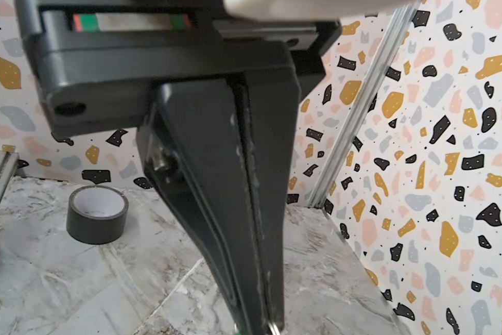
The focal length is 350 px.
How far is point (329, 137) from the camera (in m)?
0.941
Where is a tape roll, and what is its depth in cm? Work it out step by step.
Location: (96, 224)
Edge pixels: (92, 244), (101, 185)
Apparent size = √((101 - 92)² + (244 - 185)²) = 60 px
True size ≈ 10.1 cm
Depth = focal length · true size / apparent size = 350 · 10.1 / 60 = 58.9 cm
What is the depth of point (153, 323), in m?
0.501
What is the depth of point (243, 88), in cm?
10.5
